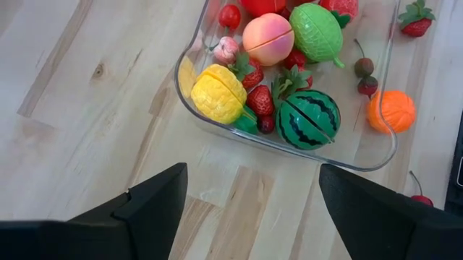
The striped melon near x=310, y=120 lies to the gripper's right.
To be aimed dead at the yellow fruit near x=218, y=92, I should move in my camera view up.
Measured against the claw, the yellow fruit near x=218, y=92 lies left.
